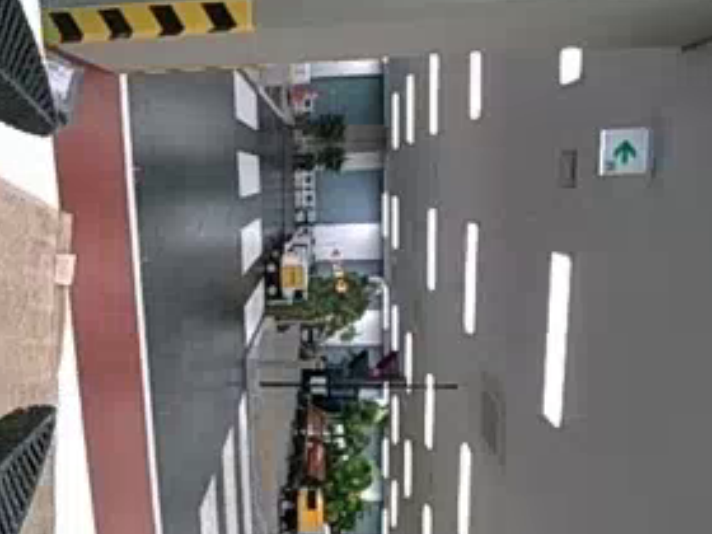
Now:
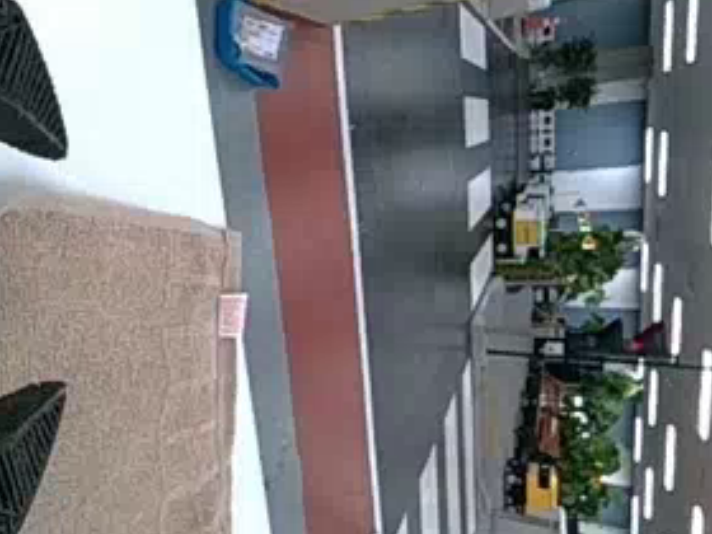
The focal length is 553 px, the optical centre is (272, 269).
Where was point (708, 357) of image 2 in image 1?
[430, 378]
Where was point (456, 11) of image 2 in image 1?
[231, 76]
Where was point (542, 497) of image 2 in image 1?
[311, 518]
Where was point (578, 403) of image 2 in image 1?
[339, 430]
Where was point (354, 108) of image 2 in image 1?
[139, 151]
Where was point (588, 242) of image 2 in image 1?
[341, 285]
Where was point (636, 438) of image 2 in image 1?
[384, 457]
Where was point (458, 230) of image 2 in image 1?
[234, 273]
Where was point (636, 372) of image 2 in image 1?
[382, 398]
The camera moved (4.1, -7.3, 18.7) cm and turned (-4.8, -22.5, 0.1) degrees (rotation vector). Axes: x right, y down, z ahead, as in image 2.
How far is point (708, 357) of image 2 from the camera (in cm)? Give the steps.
In image 1: (430, 378)
Lens distortion: small
Corrected for the turn = (430, 378) rotated by (4.8, 22.5, -0.1) degrees = (706, 348)
Shift in y = 348 - 357 = -9 px, too small to triangulate
Estimated depth ≈ 712.9 cm
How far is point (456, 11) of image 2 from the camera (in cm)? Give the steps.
In image 1: (231, 76)
Lens distortion: small
Corrected for the turn = (231, 76) rotated by (4.8, 22.5, -0.1) degrees = (457, 10)
Shift in x = 457 - 456 = 1 px, too small to triangulate
Estimated depth ≈ 562.1 cm
